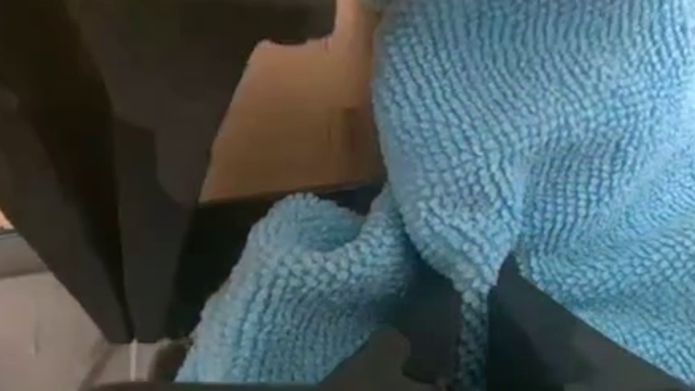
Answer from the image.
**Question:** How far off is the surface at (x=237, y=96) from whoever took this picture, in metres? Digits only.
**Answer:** 0.137

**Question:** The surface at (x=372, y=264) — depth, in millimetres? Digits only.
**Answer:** 94

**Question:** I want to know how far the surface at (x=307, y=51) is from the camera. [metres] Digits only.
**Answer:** 0.137

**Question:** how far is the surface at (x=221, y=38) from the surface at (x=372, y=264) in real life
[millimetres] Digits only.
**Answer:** 46

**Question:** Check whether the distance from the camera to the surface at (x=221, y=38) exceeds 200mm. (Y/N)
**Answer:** N

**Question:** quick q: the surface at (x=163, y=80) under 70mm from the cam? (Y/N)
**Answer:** N

